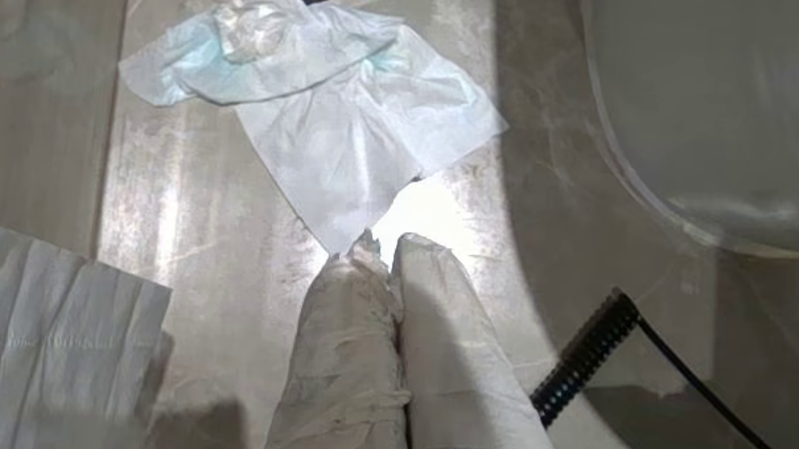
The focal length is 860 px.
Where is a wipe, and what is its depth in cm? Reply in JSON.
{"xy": [365, 111], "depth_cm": 62.8}
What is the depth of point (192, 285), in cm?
62.9
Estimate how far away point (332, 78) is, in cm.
62.6
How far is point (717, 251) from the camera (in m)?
0.63
